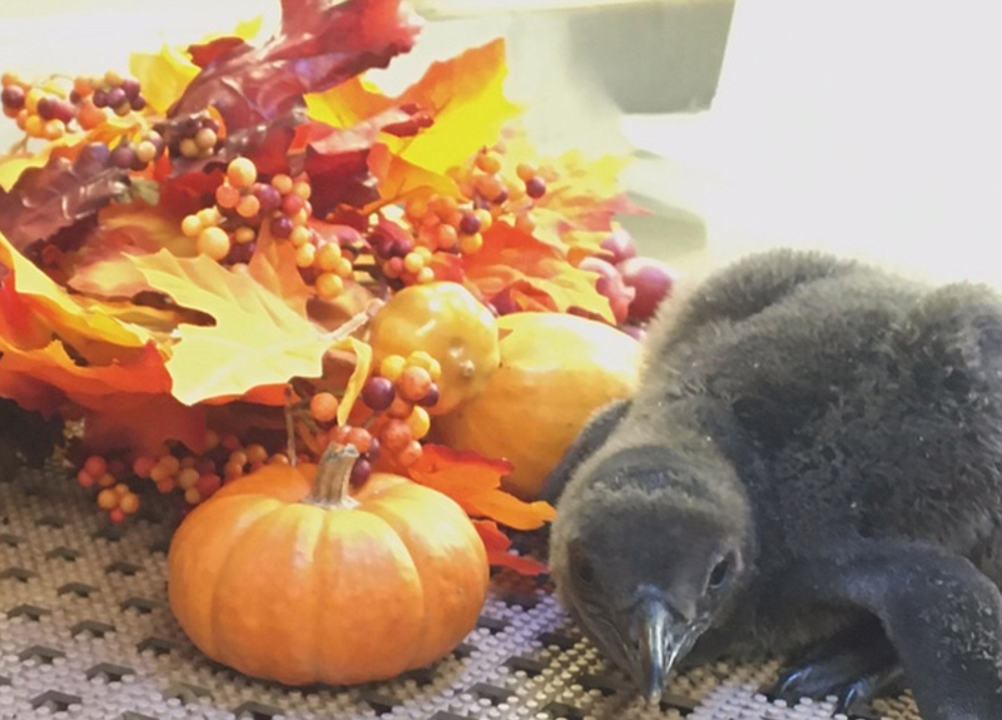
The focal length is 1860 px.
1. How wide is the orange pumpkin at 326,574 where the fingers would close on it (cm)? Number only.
8.6
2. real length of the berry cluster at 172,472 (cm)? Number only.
6.4
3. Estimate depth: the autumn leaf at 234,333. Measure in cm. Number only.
52.7
